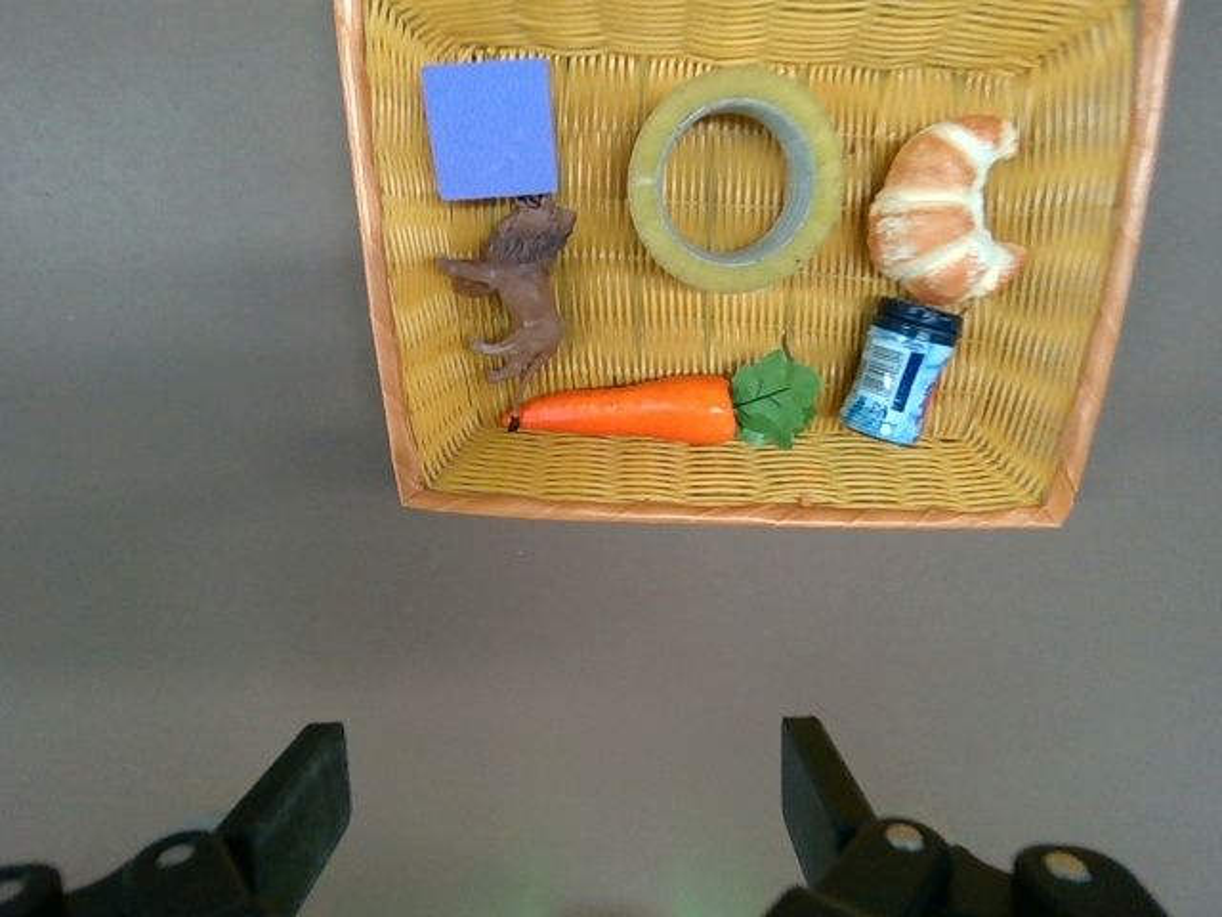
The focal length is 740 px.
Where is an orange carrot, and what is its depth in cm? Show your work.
Position in the image: (680, 409)
Edge pixels: (522, 409), (734, 409)
Size in the image = 734 - 522 = 212 px
Real size ≈ 12.8 cm
Distance from the camera = focal length · real size / size in the image = 740 · 12.8 / 212 = 44.7 cm
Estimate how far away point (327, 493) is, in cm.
48.4
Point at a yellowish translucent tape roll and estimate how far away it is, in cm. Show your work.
Position in the image: (757, 94)
Edge pixels: (736, 67), (736, 291)
Size in the image = 291 - 67 = 224 px
Real size ≈ 10.9 cm
Distance from the camera = focal length · real size / size in the image = 740 · 10.9 / 224 = 36.0 cm
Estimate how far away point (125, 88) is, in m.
0.412
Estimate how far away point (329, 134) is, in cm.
41.7
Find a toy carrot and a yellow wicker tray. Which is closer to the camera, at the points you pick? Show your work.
Toy carrot: pixel (766, 405), depth ≈ 43.4 cm
Yellow wicker tray: pixel (1072, 67), depth ≈ 37.1 cm
Depths: 37.1 < 43.4
Answer: yellow wicker tray
